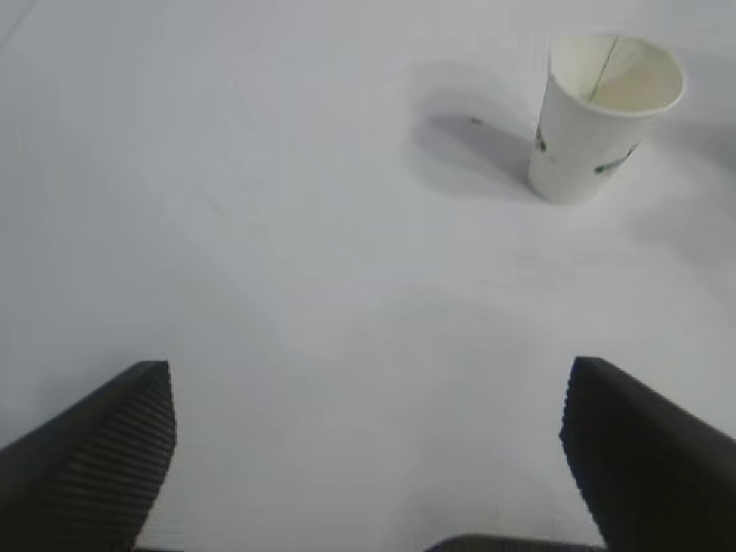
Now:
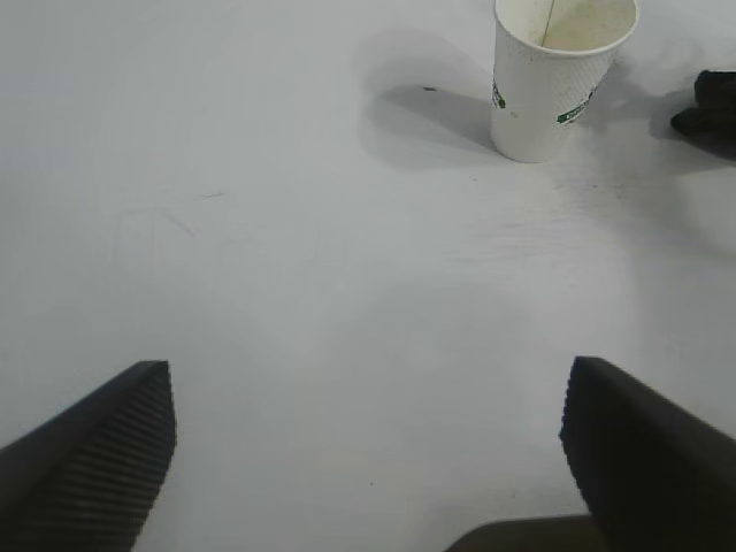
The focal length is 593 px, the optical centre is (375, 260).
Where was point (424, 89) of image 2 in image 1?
[471, 120]
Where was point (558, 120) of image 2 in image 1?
[595, 170]
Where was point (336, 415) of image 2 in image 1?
[343, 411]
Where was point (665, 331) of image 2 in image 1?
[664, 386]
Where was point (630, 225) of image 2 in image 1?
[647, 281]
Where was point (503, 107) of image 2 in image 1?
[543, 151]
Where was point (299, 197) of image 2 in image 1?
[339, 203]
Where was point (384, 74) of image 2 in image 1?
[437, 100]
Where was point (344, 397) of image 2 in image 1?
[353, 396]
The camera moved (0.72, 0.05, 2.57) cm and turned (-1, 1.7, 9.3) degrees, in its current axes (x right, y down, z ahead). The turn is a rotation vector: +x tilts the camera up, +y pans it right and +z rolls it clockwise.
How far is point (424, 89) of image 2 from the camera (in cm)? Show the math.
Same point in image 1: (471, 120)
Lens distortion: small
With the camera's turn undone = (471, 120) rotated by (1, -1.7, -9.3) degrees = (429, 97)
Disparity in y = 97 - 89 = 8 px, too small to triangulate
Depth ~ 49.4 cm
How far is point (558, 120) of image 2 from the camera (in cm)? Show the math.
Same point in image 1: (595, 170)
Lens distortion: small
With the camera's turn undone = (595, 170) rotated by (1, -1.7, -9.3) degrees = (558, 128)
Disparity in y = 128 - 120 = 8 px, too small to triangulate
Depth ~ 40.0 cm
